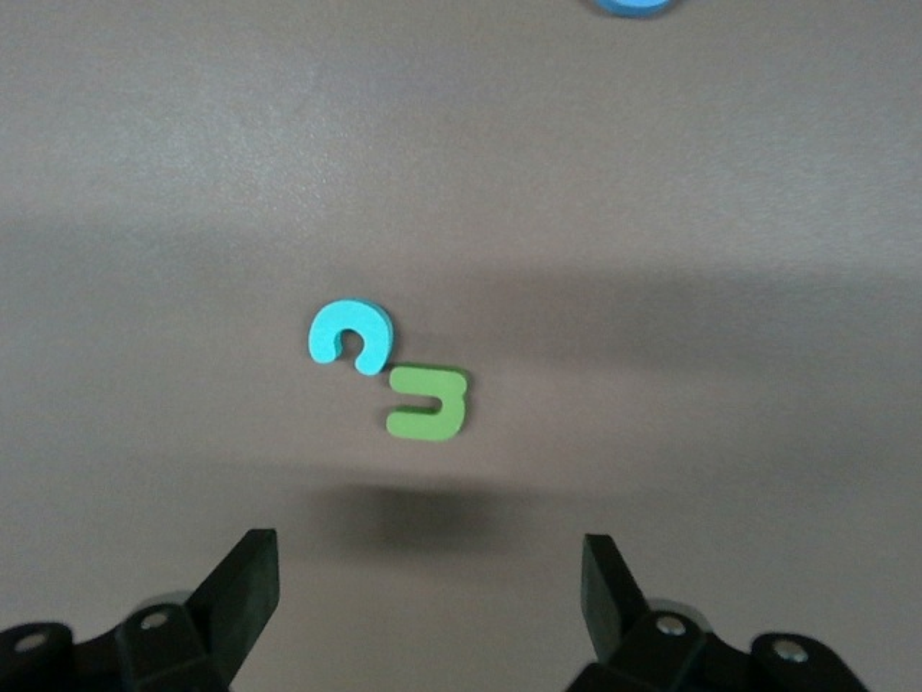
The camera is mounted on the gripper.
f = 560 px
**Determine if the light-blue letter seen at (375,332) is positioned left of the end effector.
A) No
B) Yes**
B)

**How far is it, along the gripper's heading, from the fingertips to the green letter seen at (453,405)?
A) 2 centimeters
B) 3 centimeters**
A)

**In the gripper's own coordinates, how far up or down is the light-blue letter seen at (375,332) from its approach axis?
A) 7 centimeters down
B) 7 centimeters up**
B)

**would 2.9 centimeters of forward travel leave the gripper short of the light-blue letter seen at (375,332)
A) No
B) Yes**
A)

